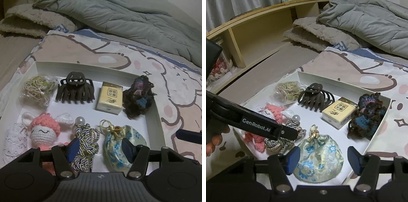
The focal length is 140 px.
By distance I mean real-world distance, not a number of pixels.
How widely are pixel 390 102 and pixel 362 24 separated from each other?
491 millimetres

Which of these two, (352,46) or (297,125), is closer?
(297,125)

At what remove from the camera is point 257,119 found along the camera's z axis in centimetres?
14.0

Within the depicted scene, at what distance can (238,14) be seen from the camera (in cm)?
77.1

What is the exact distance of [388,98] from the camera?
270mm

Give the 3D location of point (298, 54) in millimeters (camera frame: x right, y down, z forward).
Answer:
(-50, -253, 721)

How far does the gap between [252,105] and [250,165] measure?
32.1 centimetres

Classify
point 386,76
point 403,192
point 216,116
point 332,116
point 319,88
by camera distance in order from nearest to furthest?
1. point 403,192
2. point 216,116
3. point 332,116
4. point 319,88
5. point 386,76

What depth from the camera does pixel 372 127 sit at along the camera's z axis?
22.8 centimetres

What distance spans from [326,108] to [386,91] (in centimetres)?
19.4

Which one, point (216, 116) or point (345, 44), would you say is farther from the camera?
point (345, 44)

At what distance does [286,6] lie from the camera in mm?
728

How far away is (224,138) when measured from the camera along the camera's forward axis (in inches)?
12.85

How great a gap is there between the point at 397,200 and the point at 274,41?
1106 millimetres

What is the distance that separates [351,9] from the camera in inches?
22.78

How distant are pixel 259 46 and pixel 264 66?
1.108ft

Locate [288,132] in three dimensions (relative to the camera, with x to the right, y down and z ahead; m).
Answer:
(-0.025, 0.041, 0.174)

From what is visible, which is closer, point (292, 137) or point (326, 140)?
point (292, 137)

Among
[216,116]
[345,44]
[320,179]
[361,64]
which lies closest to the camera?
[216,116]

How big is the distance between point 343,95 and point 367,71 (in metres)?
0.167

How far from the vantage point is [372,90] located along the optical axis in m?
0.370

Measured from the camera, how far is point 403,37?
48.8 cm

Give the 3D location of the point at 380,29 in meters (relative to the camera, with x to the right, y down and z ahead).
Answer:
(0.336, -0.357, 0.523)
